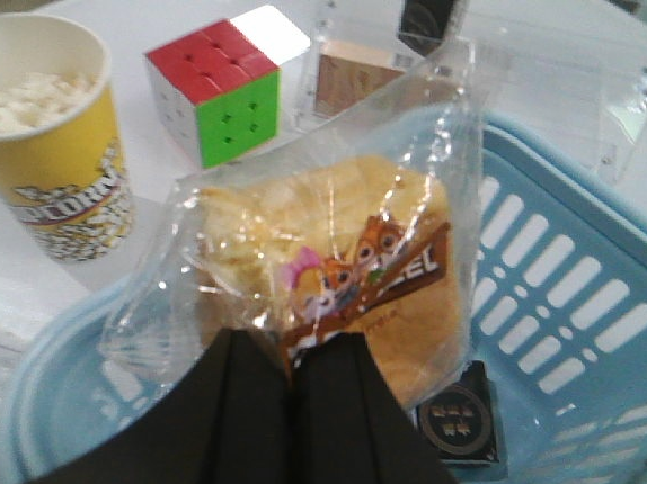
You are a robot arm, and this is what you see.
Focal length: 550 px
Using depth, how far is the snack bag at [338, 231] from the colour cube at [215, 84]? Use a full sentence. The segment joining the snack bag at [338, 231] and the colour cube at [215, 84] has a length of 39.2 cm.
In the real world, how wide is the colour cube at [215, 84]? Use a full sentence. The colour cube at [215, 84] measures 12.5 cm across.
